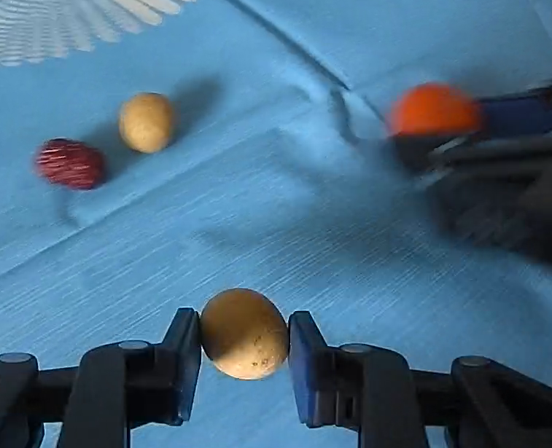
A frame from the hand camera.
The real-world distance between pixel column 354, row 130 and pixel column 464, row 348 is approximately 11.2 centimeters.
The difference in camera distance, pixel column 179, row 206 minus pixel column 464, row 348, is 3.4 centimeters.
The photo places pixel column 493, row 343 at a depth of 18.7 centimeters.
